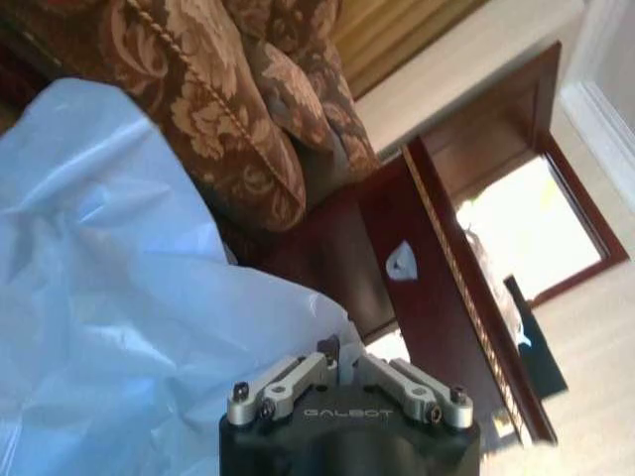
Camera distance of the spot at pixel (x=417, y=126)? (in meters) Around 2.629 m.
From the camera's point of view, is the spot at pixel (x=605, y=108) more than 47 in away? Yes.
